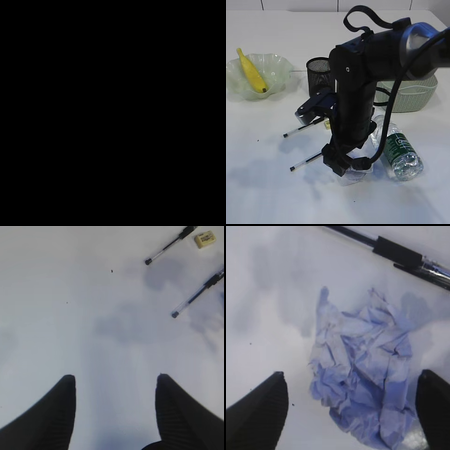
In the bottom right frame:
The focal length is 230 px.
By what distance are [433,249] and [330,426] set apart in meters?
0.15

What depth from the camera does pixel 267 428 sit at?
0.322 ft

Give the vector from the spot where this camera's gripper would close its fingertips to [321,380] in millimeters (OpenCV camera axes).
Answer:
(-16, 2, 2)

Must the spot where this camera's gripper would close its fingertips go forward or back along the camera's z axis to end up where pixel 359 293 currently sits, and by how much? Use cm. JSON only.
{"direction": "forward", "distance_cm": 3.1}

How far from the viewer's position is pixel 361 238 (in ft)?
0.46

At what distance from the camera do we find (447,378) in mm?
171

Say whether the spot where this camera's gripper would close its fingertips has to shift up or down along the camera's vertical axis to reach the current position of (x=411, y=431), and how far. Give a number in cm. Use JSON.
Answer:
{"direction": "down", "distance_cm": 5.5}

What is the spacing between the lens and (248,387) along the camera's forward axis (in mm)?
180

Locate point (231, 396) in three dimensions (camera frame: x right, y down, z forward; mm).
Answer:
(-80, 45, 183)

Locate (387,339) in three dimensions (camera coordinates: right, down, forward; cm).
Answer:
(2.5, 0.1, 11.4)

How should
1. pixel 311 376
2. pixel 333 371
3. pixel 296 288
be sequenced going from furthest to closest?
pixel 311 376 > pixel 296 288 > pixel 333 371

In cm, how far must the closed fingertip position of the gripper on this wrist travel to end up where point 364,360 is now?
1.2

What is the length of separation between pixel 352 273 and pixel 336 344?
0.196 feet

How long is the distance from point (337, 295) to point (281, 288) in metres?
0.04

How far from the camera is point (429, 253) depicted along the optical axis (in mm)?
142

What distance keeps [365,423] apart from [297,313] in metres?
0.08

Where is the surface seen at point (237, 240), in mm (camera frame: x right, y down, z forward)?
(-63, -61, 147)

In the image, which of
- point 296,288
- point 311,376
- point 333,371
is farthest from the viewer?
point 311,376

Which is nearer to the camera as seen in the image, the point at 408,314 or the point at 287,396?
the point at 287,396

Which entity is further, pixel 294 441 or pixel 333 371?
pixel 294 441

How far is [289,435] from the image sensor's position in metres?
0.19

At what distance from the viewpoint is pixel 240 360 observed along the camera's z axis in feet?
0.57

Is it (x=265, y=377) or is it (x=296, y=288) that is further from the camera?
(x=265, y=377)

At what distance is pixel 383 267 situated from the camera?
147 mm

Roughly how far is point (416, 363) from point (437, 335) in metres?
0.03

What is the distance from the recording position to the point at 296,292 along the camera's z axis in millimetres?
155
